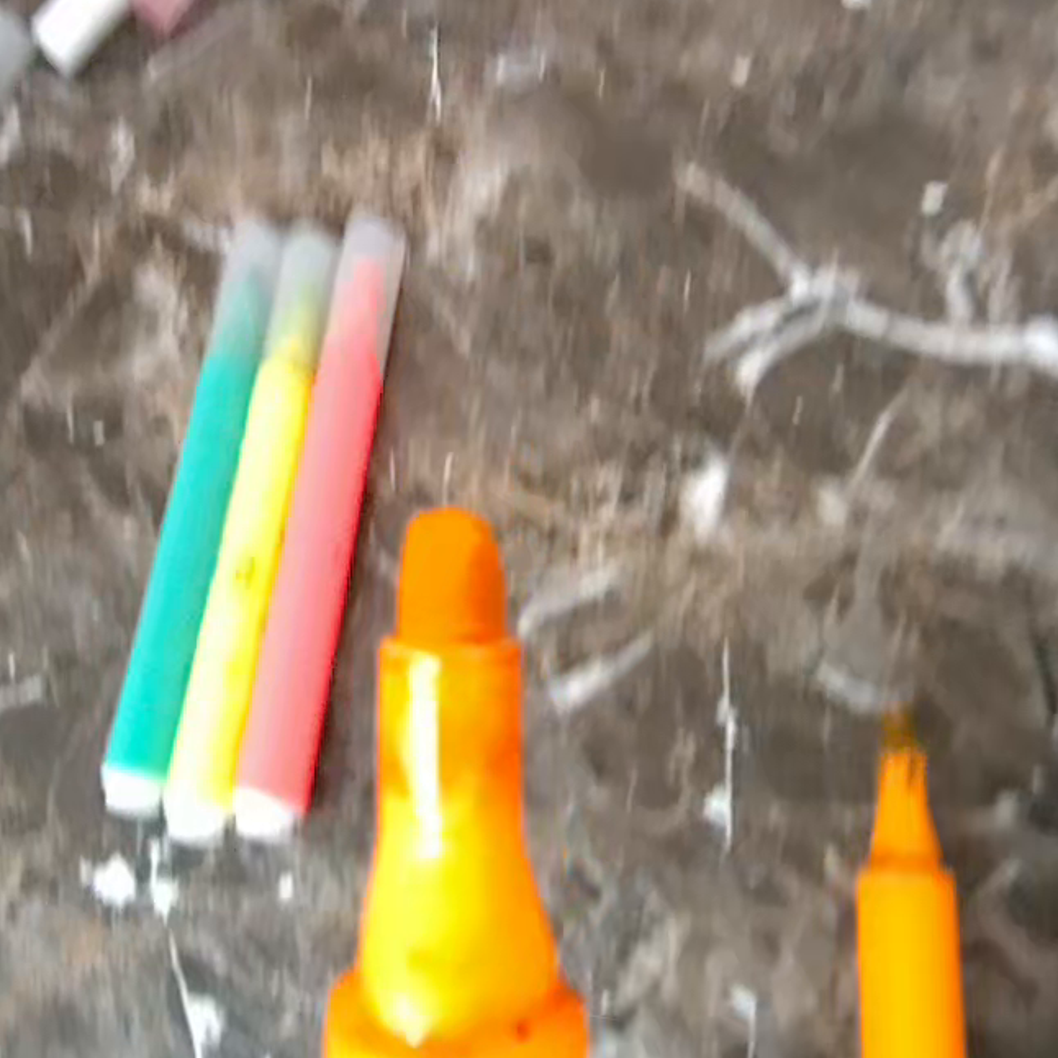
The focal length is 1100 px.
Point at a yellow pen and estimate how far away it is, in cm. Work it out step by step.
Location: (202, 780)
Opposite edges: (189, 843), (308, 227)
Size in the image = √((308 - 189)² + (843 - 227)²) = 627 px
Actual size ≈ 13.6 cm
Distance = focal length × actual size / size in the image = 1100 × 13.6 / 627 = 23.9 cm
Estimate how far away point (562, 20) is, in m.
0.281
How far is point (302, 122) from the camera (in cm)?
29.8
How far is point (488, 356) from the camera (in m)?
0.255
